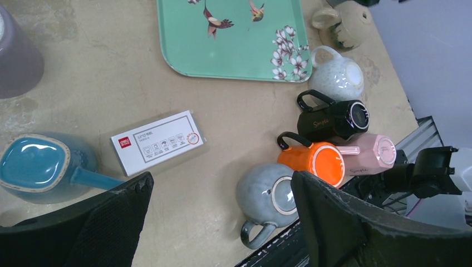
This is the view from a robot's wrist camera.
Which of the black mug at column 334, row 117 or the blue cup at column 33, row 167 would a ball rolled straight from the camera at constant speed hit first, if aimed at each in turn?

The blue cup.

Assuming grippers parked at each side edge of the image and the closer one picks things up, will the right gripper pick up the white box at column 156, row 142?

No.

If the camera pans left, will the orange mug at column 311, row 158 drift toward the middle of the frame?

No.

